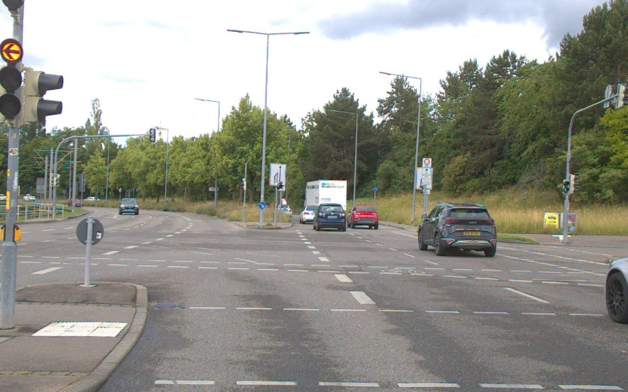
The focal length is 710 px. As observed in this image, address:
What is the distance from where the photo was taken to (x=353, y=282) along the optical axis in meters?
13.8

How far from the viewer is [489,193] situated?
223 feet

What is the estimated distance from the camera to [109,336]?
7.65 m

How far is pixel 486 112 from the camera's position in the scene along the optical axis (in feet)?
234

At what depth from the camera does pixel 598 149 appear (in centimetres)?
4957

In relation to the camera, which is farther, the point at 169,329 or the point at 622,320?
the point at 622,320

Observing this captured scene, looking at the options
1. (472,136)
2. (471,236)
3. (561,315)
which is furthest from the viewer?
(472,136)

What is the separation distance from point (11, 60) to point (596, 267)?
1586cm

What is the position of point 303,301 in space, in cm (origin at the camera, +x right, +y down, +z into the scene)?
(-17, 156, 1090)

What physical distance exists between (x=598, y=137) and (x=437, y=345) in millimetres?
45906

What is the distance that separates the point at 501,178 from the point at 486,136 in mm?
4833

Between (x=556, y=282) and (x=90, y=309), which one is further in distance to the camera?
(x=556, y=282)

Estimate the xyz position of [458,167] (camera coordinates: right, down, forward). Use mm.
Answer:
(14608, -2769, 71863)

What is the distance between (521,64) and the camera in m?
70.0

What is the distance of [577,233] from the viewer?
37973 millimetres

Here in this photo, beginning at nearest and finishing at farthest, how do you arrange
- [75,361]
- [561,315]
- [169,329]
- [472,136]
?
[75,361] → [169,329] → [561,315] → [472,136]

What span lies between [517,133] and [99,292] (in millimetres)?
58540

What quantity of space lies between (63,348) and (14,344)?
57cm

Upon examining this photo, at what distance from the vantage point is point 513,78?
60025mm

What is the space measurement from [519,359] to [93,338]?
175 inches

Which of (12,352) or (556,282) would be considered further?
(556,282)

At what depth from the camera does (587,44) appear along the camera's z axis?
55194mm

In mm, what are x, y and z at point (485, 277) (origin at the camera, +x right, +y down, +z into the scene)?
(3658, 1669, 15171)
